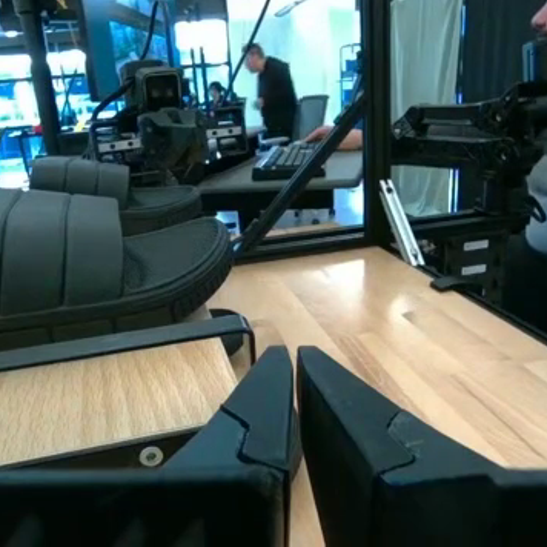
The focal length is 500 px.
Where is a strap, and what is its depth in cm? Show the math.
Location: (76, 175)
Edge pixels: (33, 169), (128, 188)
Span in the image = √((128 - 33)² + (188 - 169)²) = 97 px
Actual span ≈ 7.8 cm
Depth = focal length × actual span / span in the image = 500 × 7.8 / 97 = 40.2 cm
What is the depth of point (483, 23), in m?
2.891
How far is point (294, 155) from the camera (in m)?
1.155
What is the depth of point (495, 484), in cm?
3.6
